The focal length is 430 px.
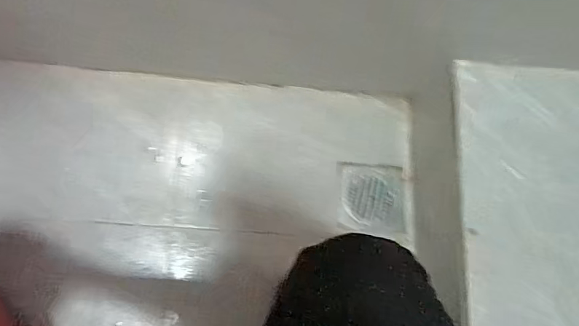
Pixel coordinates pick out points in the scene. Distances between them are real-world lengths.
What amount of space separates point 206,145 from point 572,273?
1.679ft

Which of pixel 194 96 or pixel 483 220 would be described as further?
pixel 194 96

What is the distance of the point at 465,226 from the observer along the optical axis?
0.557m

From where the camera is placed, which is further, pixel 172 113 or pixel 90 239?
pixel 172 113

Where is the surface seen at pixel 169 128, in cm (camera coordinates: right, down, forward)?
(-18.3, -5.3, 64.8)

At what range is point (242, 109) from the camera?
0.688 metres

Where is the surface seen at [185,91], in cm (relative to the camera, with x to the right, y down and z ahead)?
(-16.2, -11.1, 66.1)

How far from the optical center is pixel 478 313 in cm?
54.4

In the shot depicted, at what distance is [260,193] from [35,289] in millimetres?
328

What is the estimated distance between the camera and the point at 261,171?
0.678 metres

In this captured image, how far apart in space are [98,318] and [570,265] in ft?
1.959

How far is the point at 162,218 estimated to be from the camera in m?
0.628

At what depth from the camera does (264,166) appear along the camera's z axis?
680mm

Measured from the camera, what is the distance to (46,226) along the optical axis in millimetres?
572

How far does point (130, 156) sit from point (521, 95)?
0.554 m

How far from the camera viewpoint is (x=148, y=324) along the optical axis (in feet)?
1.891

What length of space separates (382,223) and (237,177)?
0.234 metres

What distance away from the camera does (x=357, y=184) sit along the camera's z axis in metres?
0.684

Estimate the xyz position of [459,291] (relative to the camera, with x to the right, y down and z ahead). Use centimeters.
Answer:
(20.3, 15.4, 54.2)

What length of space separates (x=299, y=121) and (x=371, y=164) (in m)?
0.132
